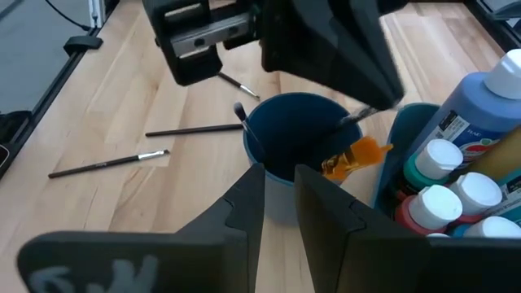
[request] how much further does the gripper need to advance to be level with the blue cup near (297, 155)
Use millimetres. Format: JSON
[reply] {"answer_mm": 140}
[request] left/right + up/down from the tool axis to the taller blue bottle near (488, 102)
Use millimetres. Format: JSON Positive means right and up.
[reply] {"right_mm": 153, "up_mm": 21}
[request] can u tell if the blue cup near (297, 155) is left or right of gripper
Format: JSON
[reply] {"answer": "right"}
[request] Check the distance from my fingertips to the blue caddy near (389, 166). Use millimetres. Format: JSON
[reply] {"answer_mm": 210}
